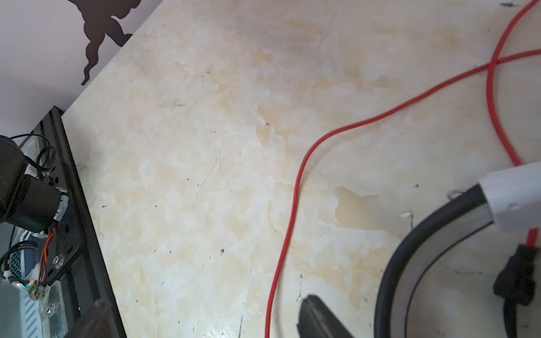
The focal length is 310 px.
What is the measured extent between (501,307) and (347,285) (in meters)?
0.08

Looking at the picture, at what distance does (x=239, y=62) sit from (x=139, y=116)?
0.567 ft

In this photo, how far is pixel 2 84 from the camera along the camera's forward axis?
51.3 cm

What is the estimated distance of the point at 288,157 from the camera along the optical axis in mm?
295

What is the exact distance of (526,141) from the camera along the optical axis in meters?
0.23

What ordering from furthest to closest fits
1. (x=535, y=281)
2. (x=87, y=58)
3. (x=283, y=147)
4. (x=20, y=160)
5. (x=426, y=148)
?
(x=87, y=58) > (x=20, y=160) > (x=283, y=147) > (x=426, y=148) > (x=535, y=281)

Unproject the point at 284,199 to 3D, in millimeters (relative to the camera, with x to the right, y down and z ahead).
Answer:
(8, 23, 278)

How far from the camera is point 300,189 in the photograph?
276mm

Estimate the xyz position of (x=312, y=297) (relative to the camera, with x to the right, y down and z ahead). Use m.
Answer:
(0.011, 0.035, 0.099)

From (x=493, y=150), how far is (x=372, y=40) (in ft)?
0.45

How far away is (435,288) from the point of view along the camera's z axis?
0.707ft

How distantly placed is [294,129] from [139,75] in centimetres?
32.6

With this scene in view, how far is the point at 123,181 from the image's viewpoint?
0.38 meters

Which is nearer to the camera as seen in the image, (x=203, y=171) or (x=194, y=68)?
(x=203, y=171)

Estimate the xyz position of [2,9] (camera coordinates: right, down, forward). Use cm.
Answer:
(-49.4, -27.7, 45.7)

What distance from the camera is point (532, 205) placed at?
172mm

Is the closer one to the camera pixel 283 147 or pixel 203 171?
pixel 283 147

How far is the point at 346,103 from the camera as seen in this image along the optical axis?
0.969 feet

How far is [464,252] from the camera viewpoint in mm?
219

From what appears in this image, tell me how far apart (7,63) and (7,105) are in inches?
3.36

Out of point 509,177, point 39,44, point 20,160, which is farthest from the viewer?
point 39,44

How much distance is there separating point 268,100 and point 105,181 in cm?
24.8

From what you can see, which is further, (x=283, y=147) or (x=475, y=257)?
(x=283, y=147)
